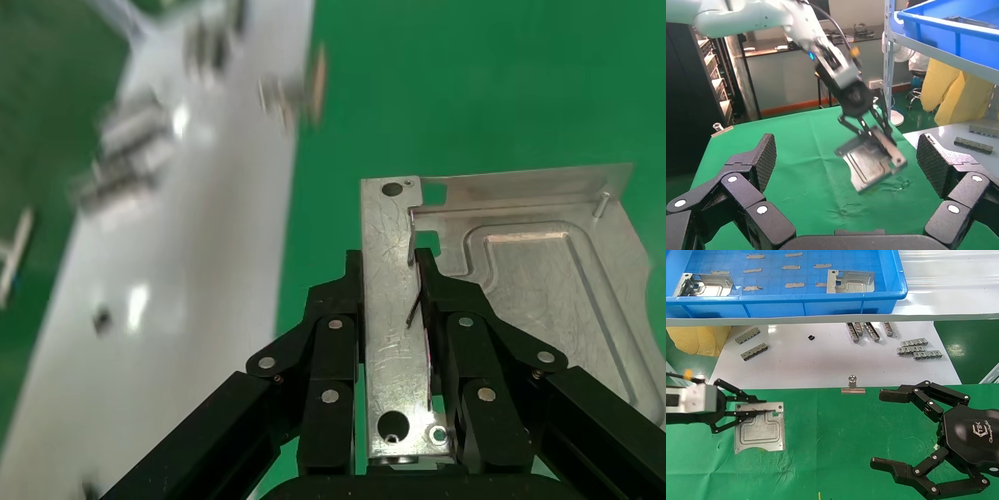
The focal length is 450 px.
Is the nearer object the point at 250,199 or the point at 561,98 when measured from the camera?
the point at 561,98

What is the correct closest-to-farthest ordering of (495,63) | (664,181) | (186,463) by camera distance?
(186,463), (664,181), (495,63)

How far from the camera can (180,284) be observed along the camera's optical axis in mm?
384

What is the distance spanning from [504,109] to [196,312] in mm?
275

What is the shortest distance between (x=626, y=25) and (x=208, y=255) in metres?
0.348

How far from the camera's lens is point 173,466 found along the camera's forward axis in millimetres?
83

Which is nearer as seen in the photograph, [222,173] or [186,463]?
[186,463]

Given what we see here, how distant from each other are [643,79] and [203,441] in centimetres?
31.9

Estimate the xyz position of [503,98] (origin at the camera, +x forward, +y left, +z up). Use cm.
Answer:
(31.1, -11.9, 10.6)

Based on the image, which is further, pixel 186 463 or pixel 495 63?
pixel 495 63

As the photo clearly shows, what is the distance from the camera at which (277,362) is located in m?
0.110

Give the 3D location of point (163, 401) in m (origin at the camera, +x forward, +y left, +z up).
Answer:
(0.346, 0.127, -0.114)

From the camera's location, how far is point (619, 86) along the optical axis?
0.276m

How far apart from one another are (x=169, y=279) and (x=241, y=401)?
318 mm

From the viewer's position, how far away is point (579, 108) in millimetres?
282

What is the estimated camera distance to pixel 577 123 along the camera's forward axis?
27.9 centimetres

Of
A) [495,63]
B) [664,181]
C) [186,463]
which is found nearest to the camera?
[186,463]

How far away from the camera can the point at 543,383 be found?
0.098 meters

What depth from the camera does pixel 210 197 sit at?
408mm

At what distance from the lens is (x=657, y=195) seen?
9.57 inches

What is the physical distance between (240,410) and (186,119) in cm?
43.0

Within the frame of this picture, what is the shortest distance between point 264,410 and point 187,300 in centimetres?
29.1

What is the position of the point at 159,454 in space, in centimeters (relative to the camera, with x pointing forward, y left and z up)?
(8.5, 3.2, -3.8)
